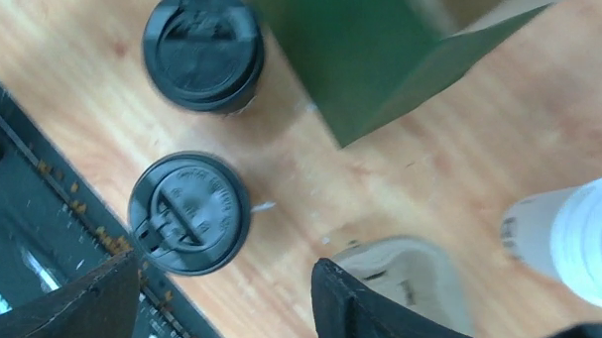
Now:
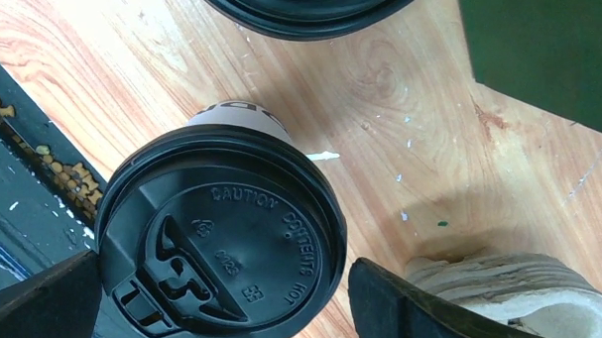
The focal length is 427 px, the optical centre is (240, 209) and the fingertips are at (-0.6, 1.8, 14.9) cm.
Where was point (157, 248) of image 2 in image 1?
[156, 210]
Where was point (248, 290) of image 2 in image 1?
[202, 225]
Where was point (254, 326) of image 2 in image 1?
[206, 248]
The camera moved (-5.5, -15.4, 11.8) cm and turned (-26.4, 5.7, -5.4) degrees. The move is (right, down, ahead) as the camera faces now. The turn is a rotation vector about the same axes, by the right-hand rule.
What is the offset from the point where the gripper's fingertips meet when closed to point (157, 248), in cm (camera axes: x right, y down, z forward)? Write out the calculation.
In image 1: (156, 210)
Lens distortion: small
Corrected for the turn = (156, 210) rotated by (26.4, -5.7, 5.4) degrees = (108, -17)
Parallax in y = -17 - 248 = -265 px
Pixels from centre = -17 - 209 = -226 px
Depth = (focal length × move down - pixels from centre × move ahead) / parallax = (427 × (-15.4) - (-226) × 11.8) / (-265) = (-6575.8 - (-2666.8)) / (-265) = -3909 / (-265) = 14.8 cm
Right of the camera = (x - centre x) × depth / focal length = (157 - 240) × 14.8 / 427 = -2.9 cm
Down from the camera = (y - centre y) × depth / focal length = (248 - 209) × 14.8 / 427 = 1.4 cm
From the fingertips = (right, down, depth) - fingertips = (-2.9, 1.4, 14.8) - (-0.6, 1.8, 14.9) = (-2.3, -0.4, -0.1) cm
Between the fingers? maybe
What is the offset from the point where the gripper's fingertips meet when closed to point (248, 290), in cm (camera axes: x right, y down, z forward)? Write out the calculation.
In image 1: (202, 225)
Lens distortion: small
Corrected for the turn = (202, 225) rotated by (26.4, -5.7, 5.4) degrees = (161, 9)
Parallax in y = 9 - 290 = -281 px
Pixels from centre = 9 - 209 = -200 px
Depth = (focal length × move down - pixels from centre × move ahead) / parallax = (427 × (-15.4) - (-200) × 11.8) / (-281) = (-6575.8 - (-2360)) / (-281) = -4215.8 / (-281) = 15.0 cm
Right of the camera = (x - centre x) × depth / focal length = (248 - 240) × 15.0 / 427 = 0.3 cm
Down from the camera = (y - centre y) × depth / focal length = (290 - 209) × 15.0 / 427 = 2.8 cm
From the fingertips = (right, down, depth) - fingertips = (0.3, 2.8, 15.0) - (-0.6, 1.8, 14.9) = (0.9, 1.0, 0.1) cm
Between the fingers? yes
